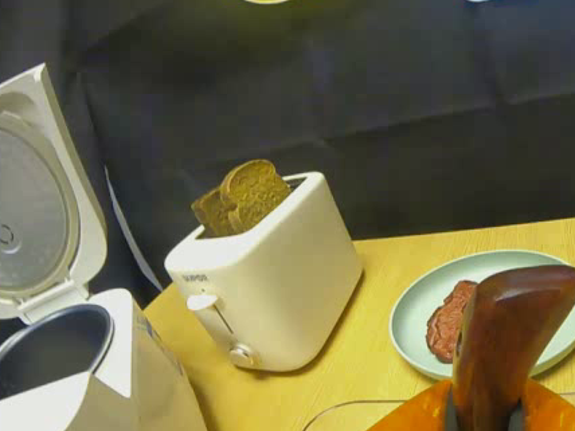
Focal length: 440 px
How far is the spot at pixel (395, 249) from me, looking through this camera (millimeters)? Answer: 612 mm.
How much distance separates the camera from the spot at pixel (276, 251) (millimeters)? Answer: 413 mm.
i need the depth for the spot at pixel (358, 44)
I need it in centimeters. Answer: 58.4 cm.
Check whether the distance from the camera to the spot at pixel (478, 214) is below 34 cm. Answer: No.
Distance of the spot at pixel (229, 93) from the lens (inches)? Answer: 29.2 in.
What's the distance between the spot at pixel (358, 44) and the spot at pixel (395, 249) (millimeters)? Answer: 345 mm.
